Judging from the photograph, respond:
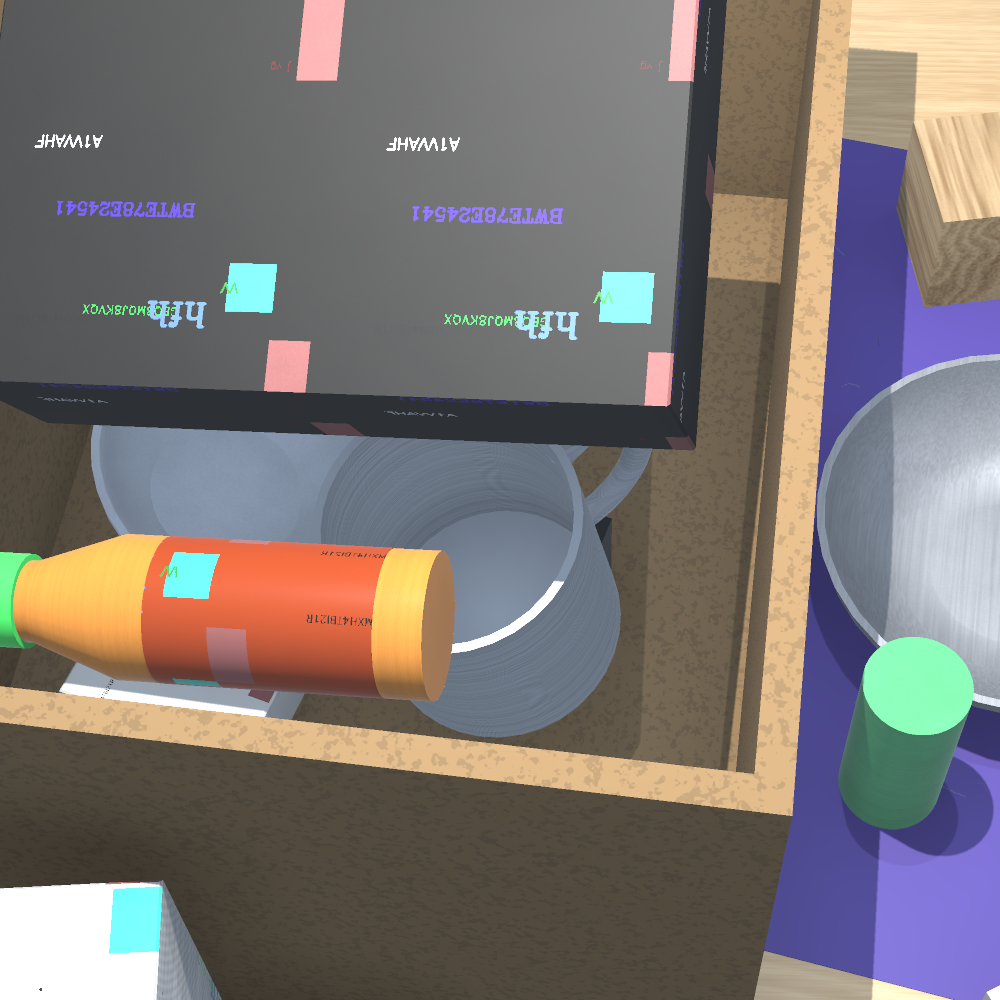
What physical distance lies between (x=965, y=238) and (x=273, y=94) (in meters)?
0.341

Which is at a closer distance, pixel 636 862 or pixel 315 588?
pixel 636 862

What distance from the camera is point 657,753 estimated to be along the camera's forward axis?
2.430 ft

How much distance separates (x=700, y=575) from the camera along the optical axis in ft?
2.561

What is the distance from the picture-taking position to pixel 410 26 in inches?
23.08

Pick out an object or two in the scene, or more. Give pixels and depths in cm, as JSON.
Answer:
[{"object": "bottle", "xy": [240, 614], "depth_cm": 59.1}]

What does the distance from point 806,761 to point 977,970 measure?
0.097 m

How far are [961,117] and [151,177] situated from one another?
0.386 m

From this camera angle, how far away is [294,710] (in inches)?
29.66

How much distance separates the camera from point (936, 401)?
792mm

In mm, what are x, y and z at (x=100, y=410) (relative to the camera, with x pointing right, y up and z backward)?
(-126, 28, -628)

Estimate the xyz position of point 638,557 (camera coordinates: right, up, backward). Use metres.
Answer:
(0.055, -0.023, -0.786)

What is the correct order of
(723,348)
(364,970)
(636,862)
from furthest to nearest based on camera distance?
(723,348), (364,970), (636,862)

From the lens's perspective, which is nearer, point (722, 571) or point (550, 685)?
point (550, 685)

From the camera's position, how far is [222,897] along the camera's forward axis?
1.984 ft

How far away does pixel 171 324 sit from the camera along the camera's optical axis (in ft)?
1.923

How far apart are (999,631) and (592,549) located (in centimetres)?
19.6

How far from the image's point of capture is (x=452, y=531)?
2.448 feet
